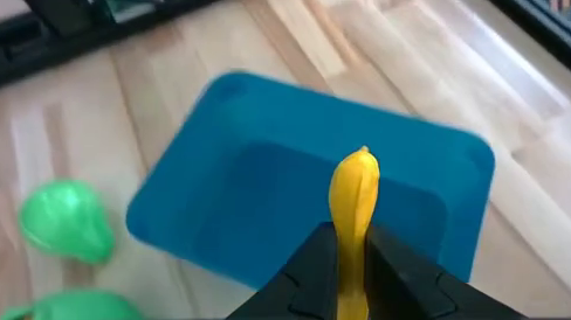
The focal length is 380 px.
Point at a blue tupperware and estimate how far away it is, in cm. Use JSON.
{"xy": [228, 206], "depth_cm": 28.2}
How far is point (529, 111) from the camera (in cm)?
30.9
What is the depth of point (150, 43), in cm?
37.6
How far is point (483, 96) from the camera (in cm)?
31.9
